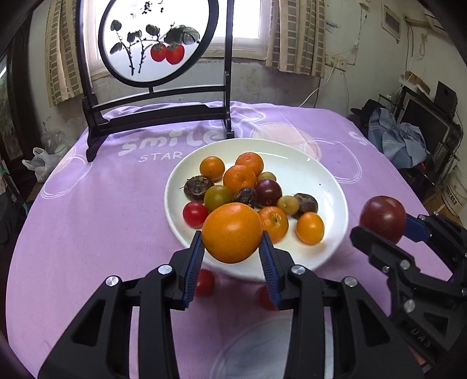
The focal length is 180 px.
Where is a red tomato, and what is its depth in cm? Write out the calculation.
Pixel: (195, 212)
Endpoints: (188, 225), (200, 203)
Span in the image = √((200 - 188)² + (225 - 203)²) = 25 px
Physical span ≈ 3.0 cm
Depth = focal length × physical span / span in the image = 180 × 3.0 / 25 = 21.6 cm
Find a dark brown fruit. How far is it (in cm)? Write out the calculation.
Pixel: (197, 186)
Endpoints: (189, 198), (204, 176)
Span in the image = √((204 - 189)² + (198 - 176)²) = 27 px
Physical span ≈ 3.8 cm
Depth = focal length × physical span / span in the image = 180 × 3.8 / 27 = 25.3 cm
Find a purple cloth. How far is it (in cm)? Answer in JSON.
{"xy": [96, 223], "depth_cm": 21.3}
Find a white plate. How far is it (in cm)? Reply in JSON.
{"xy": [299, 173], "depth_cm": 29.6}
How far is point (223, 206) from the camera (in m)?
0.113
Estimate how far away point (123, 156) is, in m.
0.320
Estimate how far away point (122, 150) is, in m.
0.340
